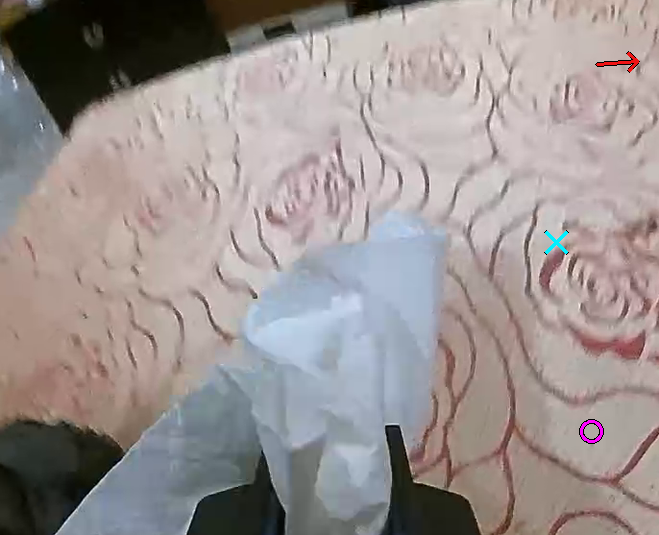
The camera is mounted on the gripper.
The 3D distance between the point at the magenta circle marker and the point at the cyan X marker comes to 9.2cm.
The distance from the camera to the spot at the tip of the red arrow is 32.5cm.
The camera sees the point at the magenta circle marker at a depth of 17.9cm.
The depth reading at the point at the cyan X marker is 24.3cm.
